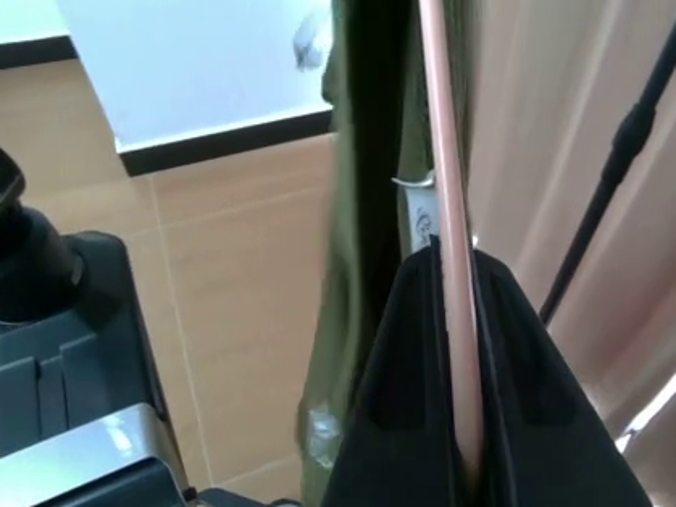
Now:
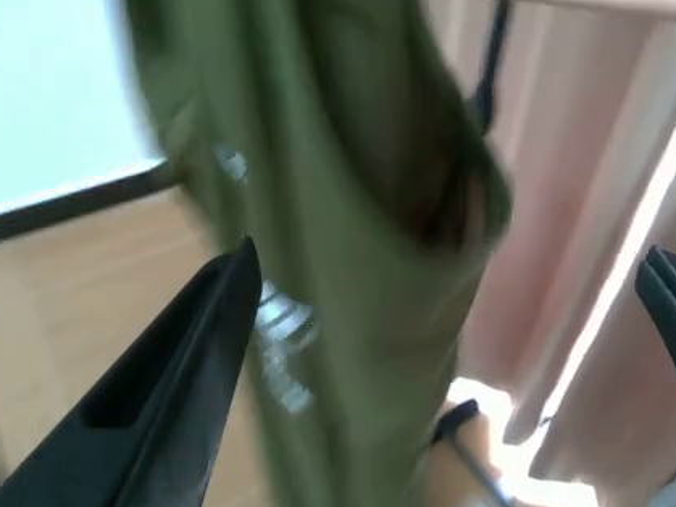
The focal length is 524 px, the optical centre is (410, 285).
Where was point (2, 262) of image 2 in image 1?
[146, 193]
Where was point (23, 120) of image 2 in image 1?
[177, 65]
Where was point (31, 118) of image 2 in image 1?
[184, 64]
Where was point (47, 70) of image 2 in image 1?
[203, 20]
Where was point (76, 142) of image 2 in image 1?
[219, 89]
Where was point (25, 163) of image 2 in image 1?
[173, 105]
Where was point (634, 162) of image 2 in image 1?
out of view
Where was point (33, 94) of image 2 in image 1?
[188, 41]
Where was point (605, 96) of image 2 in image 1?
out of view
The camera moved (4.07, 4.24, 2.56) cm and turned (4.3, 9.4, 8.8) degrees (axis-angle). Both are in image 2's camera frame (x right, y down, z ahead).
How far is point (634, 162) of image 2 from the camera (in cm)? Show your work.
Same point in image 1: out of view, so can't triangulate
Depth ≈ 56.8 cm
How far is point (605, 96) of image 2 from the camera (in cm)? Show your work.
Same point in image 1: out of view, so can't triangulate
Depth ≈ 55.5 cm
